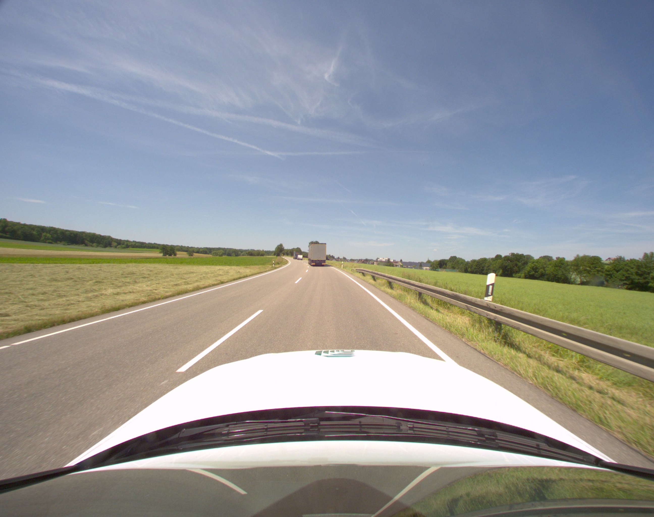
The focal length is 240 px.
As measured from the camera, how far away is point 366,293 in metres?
10.5

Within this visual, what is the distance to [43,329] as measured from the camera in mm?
5667

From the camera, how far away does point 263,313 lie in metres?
6.94

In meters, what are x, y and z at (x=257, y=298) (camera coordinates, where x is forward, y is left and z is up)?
(9.53, 2.88, -1.58)

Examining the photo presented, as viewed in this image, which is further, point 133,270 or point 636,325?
point 133,270

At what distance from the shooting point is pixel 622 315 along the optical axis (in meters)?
11.2

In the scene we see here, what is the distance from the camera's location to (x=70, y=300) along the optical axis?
12814mm

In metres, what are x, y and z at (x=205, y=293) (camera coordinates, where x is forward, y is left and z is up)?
(11.11, 5.71, -1.62)

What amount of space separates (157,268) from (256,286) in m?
33.2

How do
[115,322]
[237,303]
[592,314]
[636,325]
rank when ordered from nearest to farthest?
[115,322], [237,303], [636,325], [592,314]

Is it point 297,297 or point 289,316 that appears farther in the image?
point 297,297

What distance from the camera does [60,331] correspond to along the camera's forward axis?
212 inches

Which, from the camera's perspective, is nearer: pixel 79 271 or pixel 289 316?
pixel 289 316

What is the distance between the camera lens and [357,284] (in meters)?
14.0

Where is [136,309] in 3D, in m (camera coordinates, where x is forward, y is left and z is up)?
(7.71, 6.14, -1.63)

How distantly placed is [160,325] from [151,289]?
1471cm

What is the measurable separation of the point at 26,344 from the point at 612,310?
22.8m

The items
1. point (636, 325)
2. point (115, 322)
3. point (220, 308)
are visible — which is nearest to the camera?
point (115, 322)

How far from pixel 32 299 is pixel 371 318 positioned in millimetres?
17885

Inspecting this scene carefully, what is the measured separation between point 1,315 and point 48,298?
4168mm

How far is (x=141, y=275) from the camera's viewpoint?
27127 millimetres

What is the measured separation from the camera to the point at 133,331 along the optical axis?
532cm

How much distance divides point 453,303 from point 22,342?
902 cm
